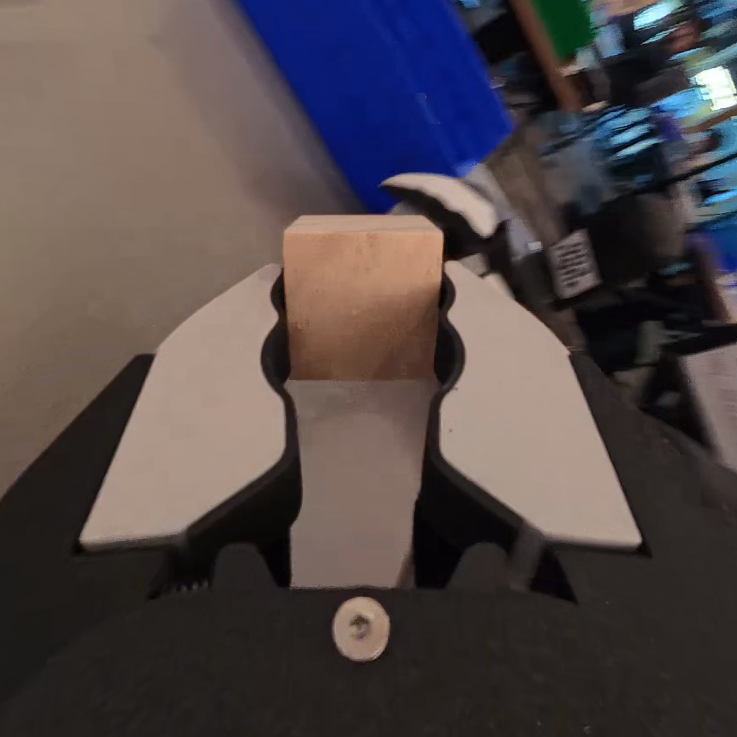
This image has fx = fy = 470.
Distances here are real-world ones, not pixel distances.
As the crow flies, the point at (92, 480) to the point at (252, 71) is 15.2 inches.
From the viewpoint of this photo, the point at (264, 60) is 14.3 inches away.
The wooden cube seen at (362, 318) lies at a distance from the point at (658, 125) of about 222.6 inches.
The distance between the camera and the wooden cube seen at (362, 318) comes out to 4.5 inches.
